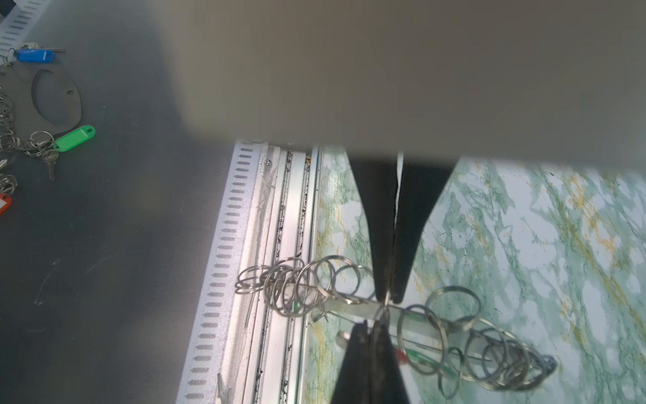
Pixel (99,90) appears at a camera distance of 0.490 metres.
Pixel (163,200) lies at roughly 0.443 metres from the camera.
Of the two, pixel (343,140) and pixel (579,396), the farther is pixel (579,396).
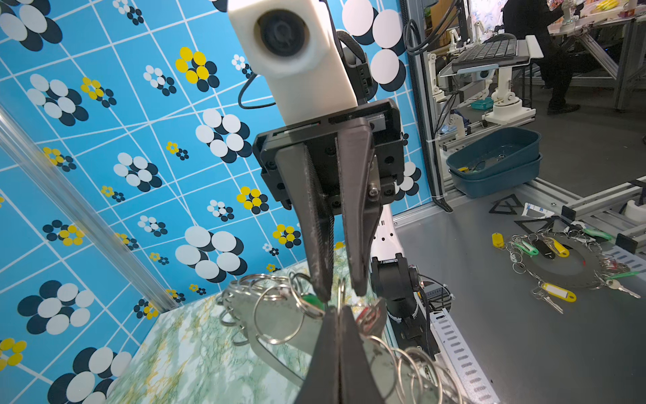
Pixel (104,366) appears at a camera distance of 0.603 metres.
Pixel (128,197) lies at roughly 0.660 metres from the camera.
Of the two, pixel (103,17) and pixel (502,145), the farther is pixel (502,145).
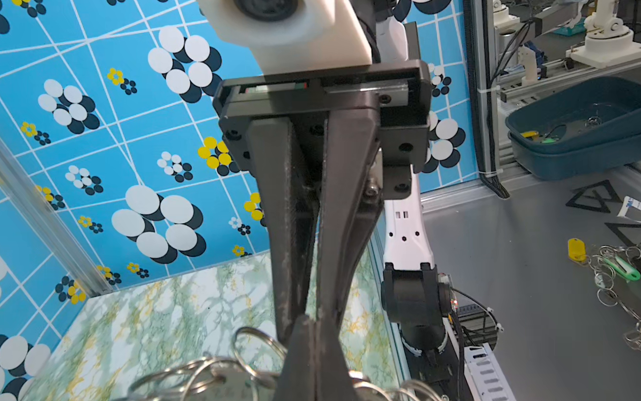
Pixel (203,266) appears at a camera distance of 0.901 metres.
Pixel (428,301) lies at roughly 0.438 metres from the camera.
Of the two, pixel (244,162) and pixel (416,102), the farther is pixel (244,162).
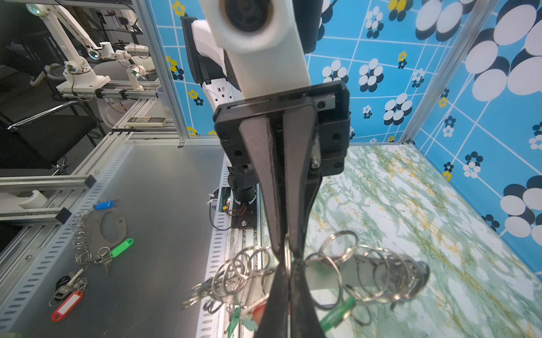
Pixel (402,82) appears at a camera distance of 0.767 metres.
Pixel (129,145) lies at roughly 0.716 metres from the camera.
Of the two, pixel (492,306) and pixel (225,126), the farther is pixel (492,306).
